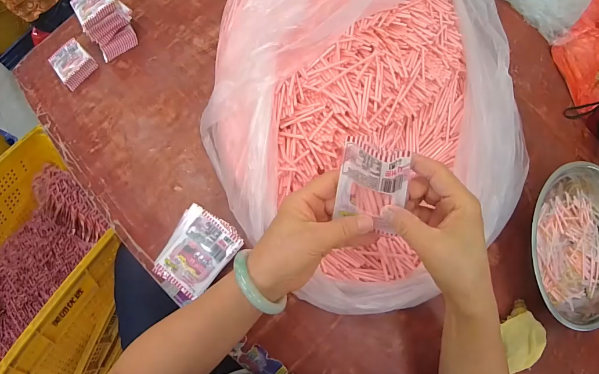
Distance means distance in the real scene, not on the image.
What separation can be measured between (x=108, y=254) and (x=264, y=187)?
41.0cm

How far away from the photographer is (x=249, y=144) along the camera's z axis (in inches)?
15.96

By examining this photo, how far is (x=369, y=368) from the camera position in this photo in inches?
16.02

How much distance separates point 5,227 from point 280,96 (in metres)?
0.81

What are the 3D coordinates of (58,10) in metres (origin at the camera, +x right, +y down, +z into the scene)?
(-0.750, -0.530, 0.816)

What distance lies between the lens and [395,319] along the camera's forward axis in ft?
1.40

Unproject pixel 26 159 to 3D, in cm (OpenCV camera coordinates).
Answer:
(-67.7, -4.6, 69.6)

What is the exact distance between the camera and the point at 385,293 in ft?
1.26

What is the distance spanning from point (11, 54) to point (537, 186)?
186.0cm

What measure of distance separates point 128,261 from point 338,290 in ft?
1.17

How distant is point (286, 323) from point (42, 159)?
2.491 feet

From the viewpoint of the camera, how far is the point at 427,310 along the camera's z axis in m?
0.43

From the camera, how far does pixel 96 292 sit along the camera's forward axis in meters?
0.60

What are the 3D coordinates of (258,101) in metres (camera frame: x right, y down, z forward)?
(-0.047, -0.100, 0.405)

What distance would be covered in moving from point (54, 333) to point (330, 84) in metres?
0.64

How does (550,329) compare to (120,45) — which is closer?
(550,329)

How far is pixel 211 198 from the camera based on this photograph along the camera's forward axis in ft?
1.57

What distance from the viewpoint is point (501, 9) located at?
1.972ft

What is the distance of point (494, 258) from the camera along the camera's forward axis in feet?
1.48
